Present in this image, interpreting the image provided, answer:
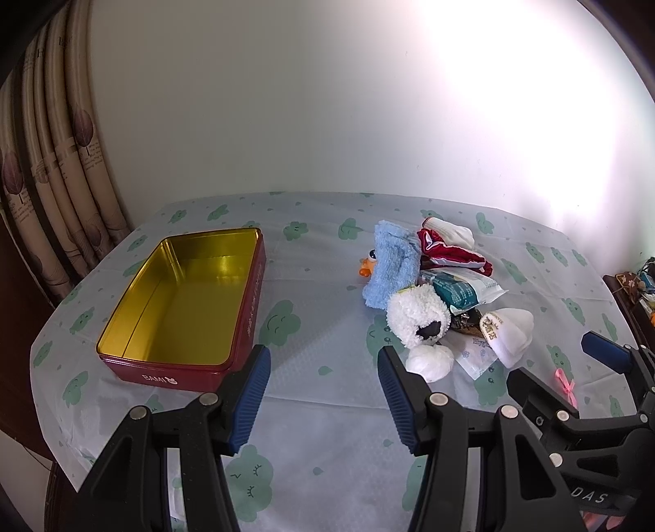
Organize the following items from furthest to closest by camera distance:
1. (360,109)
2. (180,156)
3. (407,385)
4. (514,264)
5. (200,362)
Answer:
(180,156)
(360,109)
(514,264)
(200,362)
(407,385)

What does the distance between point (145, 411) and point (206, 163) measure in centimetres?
64.0

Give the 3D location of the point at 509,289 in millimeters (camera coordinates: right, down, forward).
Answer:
(289, 11, 311)

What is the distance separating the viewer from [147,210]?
66.7 centimetres

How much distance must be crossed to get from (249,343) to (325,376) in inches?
3.38

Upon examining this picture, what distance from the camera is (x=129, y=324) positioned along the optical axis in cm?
25.5

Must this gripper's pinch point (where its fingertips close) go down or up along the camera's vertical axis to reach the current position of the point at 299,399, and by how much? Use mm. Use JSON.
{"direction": "down", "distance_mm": 74}

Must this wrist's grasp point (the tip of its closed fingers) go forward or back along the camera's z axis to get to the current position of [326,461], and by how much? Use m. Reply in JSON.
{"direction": "forward", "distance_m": 0.039}

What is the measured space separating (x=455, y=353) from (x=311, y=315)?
171mm

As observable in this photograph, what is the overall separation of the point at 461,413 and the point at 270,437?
0.582ft

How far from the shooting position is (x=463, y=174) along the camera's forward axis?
45.9 centimetres

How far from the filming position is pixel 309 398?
217 millimetres

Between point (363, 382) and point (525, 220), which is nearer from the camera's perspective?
point (363, 382)

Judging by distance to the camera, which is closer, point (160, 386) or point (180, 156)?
point (160, 386)

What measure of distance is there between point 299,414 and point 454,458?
18.3 cm

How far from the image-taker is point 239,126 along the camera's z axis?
47.0 cm

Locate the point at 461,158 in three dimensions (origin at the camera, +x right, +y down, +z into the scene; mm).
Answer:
(300, -269, 437)

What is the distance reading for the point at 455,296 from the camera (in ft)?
0.78

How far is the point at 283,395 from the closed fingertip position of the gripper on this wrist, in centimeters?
12.1

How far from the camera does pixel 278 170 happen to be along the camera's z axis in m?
0.54

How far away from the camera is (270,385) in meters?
0.23

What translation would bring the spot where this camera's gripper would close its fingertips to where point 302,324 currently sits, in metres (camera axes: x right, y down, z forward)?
(-0.023, 0.014, 0.157)

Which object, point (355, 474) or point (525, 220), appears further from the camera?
point (525, 220)

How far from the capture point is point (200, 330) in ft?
0.94

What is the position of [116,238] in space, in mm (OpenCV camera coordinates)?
(-741, -159, 671)

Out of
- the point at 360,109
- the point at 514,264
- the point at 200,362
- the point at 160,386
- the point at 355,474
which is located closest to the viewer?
the point at 355,474

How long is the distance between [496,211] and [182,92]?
0.81m
